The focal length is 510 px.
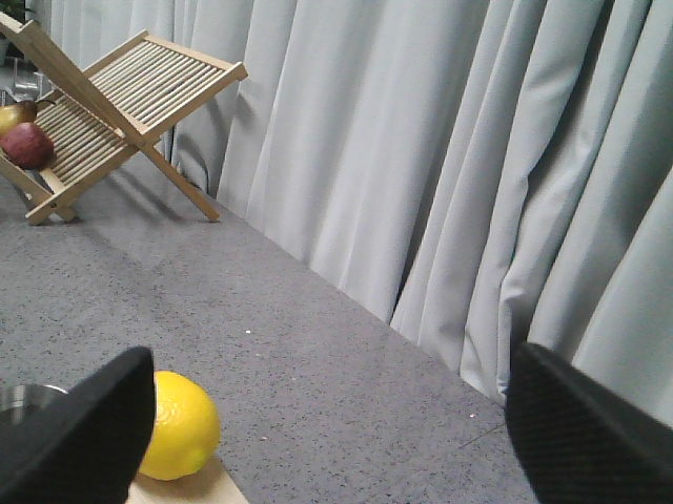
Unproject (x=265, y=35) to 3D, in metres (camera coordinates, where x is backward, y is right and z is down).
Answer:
(-0.856, -0.124, -0.341)

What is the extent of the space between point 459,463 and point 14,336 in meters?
0.443

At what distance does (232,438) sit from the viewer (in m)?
0.443

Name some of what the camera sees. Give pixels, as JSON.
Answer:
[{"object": "wooden rack", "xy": [116, 100]}]

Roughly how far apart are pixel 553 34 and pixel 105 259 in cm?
59.6

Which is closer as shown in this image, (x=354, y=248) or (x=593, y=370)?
(x=593, y=370)

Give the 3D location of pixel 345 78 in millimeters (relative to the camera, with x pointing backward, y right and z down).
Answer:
(-762, 8, -241)

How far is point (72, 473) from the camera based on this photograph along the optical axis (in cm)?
7.1

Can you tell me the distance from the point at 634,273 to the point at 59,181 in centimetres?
78.4

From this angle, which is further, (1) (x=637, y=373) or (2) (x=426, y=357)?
(2) (x=426, y=357)

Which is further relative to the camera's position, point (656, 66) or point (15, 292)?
point (15, 292)

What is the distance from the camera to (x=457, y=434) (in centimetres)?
52.1

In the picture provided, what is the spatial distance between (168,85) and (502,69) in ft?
1.928

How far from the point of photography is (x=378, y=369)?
59.5 centimetres

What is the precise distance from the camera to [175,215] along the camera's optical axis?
894 millimetres

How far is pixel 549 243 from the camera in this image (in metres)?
0.510

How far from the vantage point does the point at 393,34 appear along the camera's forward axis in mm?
687

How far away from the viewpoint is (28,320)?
533 millimetres
